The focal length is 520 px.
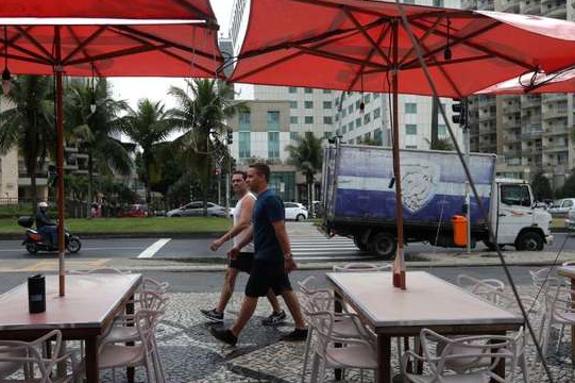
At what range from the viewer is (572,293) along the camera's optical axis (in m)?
4.97

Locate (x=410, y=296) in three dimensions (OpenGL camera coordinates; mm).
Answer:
(912, -779, -3896)

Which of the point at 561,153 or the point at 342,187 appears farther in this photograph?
the point at 561,153

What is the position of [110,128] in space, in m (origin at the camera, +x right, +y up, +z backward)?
(-11.03, 3.92, -32.03)

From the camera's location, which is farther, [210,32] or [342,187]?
[342,187]

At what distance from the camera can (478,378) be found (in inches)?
127

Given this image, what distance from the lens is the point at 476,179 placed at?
1435cm

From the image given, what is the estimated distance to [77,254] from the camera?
1504 centimetres

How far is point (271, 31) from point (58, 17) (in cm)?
173

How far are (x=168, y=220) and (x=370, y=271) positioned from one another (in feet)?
76.1

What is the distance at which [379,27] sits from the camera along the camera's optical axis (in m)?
4.68

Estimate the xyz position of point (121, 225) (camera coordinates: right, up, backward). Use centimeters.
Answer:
(-772, -156, -2386)

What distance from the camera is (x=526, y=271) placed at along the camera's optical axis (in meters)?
11.3

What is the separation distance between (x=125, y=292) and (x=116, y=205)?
163ft

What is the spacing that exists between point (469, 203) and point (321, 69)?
9259 millimetres

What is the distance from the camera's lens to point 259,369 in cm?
472

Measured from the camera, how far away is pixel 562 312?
492 centimetres

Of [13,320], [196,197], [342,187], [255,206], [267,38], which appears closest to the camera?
[13,320]

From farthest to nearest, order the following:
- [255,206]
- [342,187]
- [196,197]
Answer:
[196,197] > [342,187] > [255,206]

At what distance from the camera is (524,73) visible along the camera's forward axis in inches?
213

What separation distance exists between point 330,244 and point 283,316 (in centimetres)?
1233

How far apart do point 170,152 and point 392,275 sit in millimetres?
31460

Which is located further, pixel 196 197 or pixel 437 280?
pixel 196 197
